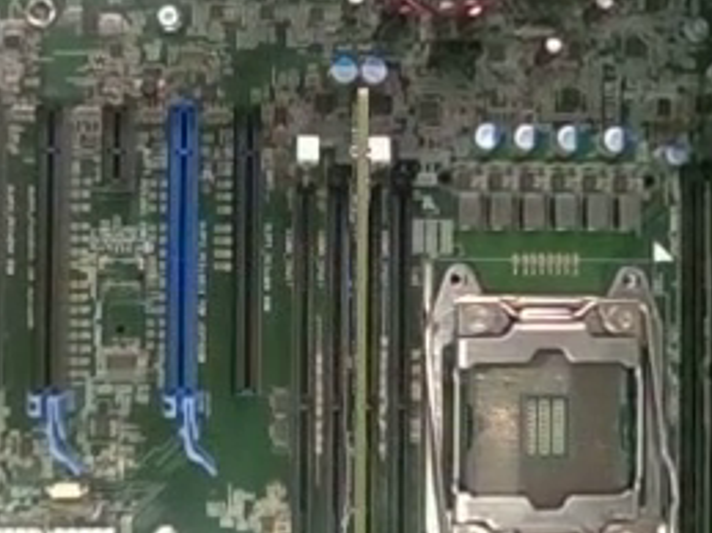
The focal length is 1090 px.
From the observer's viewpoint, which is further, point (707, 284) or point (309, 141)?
point (707, 284)

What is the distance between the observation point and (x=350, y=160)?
33.8cm

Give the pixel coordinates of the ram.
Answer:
(361, 391)

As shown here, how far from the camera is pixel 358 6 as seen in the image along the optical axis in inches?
13.64

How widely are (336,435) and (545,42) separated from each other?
142 millimetres

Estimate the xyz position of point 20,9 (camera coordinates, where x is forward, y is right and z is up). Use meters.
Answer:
(0.339, -0.107, 0.082)

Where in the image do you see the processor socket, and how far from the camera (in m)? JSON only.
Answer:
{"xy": [542, 429], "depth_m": 0.347}

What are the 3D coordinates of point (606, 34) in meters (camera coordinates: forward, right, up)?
(0.355, 0.081, 0.075)

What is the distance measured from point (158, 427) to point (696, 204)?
0.610 feet

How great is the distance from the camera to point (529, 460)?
34.6cm

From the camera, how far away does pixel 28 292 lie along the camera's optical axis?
0.336 metres

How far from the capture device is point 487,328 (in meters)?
0.346

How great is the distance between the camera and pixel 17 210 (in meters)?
0.336

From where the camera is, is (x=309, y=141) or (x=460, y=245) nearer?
(x=309, y=141)

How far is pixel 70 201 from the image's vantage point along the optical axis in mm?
338

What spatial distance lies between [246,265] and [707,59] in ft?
0.540

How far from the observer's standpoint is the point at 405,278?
0.346 meters

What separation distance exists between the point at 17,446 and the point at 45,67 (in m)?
0.120

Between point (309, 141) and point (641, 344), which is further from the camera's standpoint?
point (641, 344)
